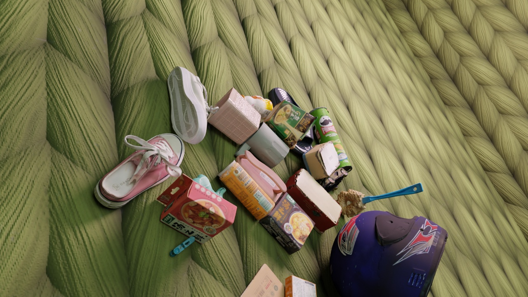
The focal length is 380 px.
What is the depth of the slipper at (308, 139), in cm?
119.3
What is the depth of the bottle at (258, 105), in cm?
109.9
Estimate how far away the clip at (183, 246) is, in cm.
72.9
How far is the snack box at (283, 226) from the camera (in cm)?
94.6
